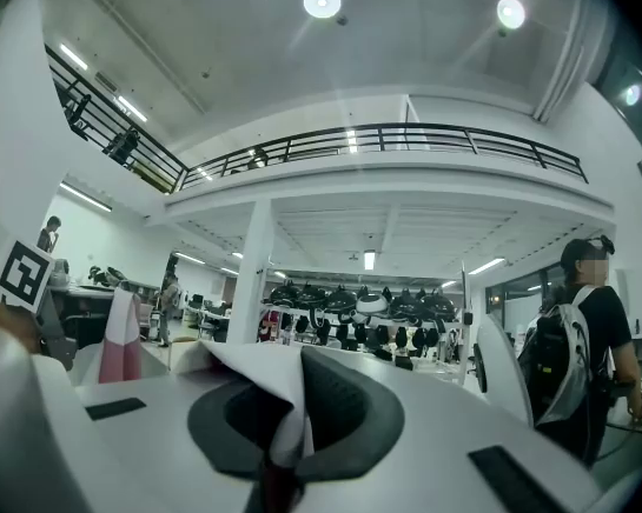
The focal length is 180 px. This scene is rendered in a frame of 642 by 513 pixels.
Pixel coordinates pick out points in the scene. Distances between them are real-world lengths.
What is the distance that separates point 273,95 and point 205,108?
2389 mm

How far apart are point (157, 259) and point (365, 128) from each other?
5301mm

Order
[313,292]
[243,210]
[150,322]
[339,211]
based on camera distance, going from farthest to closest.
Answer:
[150,322] > [339,211] > [243,210] > [313,292]

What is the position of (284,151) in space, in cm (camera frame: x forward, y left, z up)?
(254.5, 55.1, 167.1)

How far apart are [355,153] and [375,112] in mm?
3683

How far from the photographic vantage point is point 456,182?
151.0 cm

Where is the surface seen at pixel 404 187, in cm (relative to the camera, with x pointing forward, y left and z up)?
(162.7, -82.7, 67.0)

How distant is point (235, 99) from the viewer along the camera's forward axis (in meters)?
3.23

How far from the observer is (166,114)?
3365 mm

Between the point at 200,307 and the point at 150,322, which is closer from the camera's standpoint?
the point at 150,322

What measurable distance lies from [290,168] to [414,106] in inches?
100.37

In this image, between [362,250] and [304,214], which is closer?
[304,214]

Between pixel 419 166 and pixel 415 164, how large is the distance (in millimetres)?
61

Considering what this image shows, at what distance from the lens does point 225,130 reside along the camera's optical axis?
3.31 m

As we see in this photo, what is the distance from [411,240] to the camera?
10.378 feet

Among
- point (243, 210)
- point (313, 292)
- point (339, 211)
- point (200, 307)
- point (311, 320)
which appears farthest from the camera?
point (200, 307)

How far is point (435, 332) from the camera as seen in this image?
1.78 metres

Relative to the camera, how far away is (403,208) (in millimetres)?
2344

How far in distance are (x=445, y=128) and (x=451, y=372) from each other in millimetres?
2898

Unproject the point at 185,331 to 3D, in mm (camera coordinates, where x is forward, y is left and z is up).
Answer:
(4570, 4312, -2444)

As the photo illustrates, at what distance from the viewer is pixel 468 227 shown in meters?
2.47

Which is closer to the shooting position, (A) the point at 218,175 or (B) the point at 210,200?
(B) the point at 210,200

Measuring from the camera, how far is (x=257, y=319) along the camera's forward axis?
5.587ft
